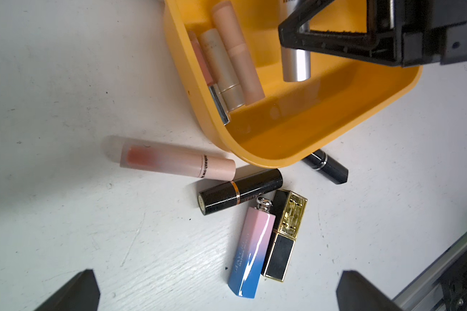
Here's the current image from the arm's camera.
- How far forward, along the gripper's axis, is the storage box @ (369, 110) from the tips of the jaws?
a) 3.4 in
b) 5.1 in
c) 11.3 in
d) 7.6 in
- b
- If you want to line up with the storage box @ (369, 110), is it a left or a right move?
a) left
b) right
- b
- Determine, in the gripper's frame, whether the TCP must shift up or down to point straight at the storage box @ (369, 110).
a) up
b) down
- a
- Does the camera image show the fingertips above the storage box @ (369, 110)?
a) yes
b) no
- b
